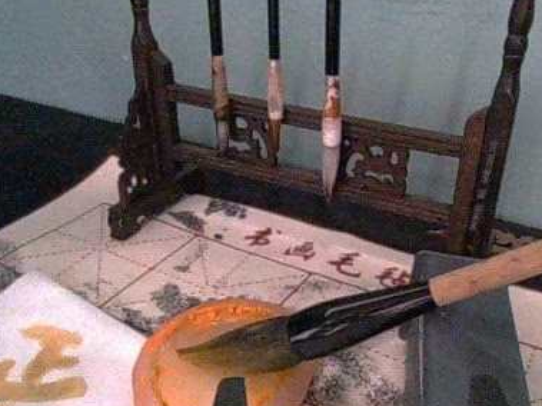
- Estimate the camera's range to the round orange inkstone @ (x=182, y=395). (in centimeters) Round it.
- 28cm
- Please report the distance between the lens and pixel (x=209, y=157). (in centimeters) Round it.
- 42cm
